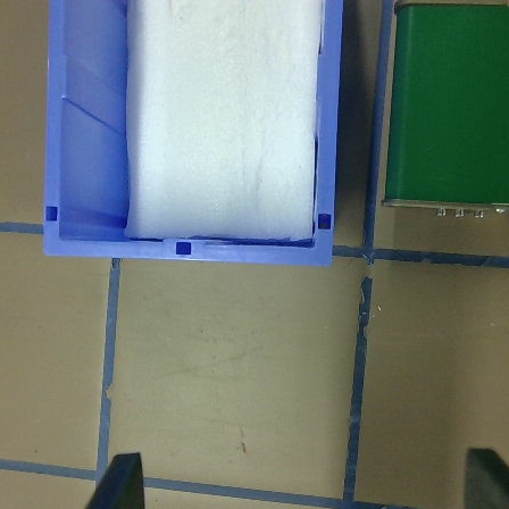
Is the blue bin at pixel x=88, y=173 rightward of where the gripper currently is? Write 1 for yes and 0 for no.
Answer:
0
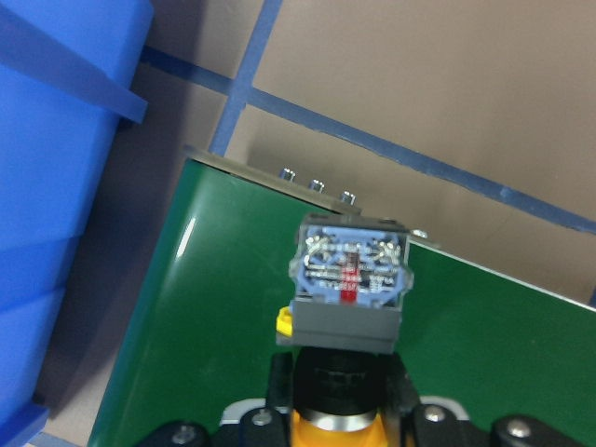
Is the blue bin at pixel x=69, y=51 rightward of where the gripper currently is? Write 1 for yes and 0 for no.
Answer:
0
